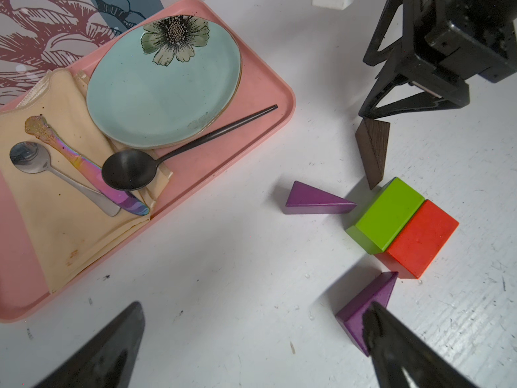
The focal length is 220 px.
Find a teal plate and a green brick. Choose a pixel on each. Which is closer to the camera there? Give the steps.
Teal plate: at (166, 78), depth ~ 29.9 cm
Green brick: at (396, 202), depth ~ 19.6 cm
Compare the depths: 19.6 < 29.9
Closer: green brick
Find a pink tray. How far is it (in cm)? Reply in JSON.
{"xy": [13, 283], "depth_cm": 23.4}
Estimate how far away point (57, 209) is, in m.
0.249
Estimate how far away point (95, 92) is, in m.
0.285
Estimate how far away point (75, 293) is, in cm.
22.7
